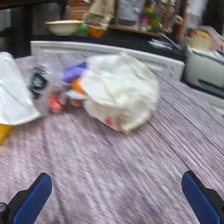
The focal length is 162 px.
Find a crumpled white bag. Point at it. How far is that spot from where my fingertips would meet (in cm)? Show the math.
Where the fingertips would meet: at (116, 169), depth ≈ 13.1 cm
Crumpled white bag: at (122, 92), depth ≈ 20.1 cm
Forward = object depth - fingertip depth = 20.1 - 13.1 = 7.0 cm
Right of the fingertips ≈ 0.7 cm
Down from the fingertips ≈ -7.8 cm
Straight-line distance = √(forward² + right² + down²) = √(7.0² + 0.7² + (-7.8)²) = 10.5 cm
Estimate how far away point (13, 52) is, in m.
1.106
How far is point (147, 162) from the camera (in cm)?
20.3
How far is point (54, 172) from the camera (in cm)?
17.4
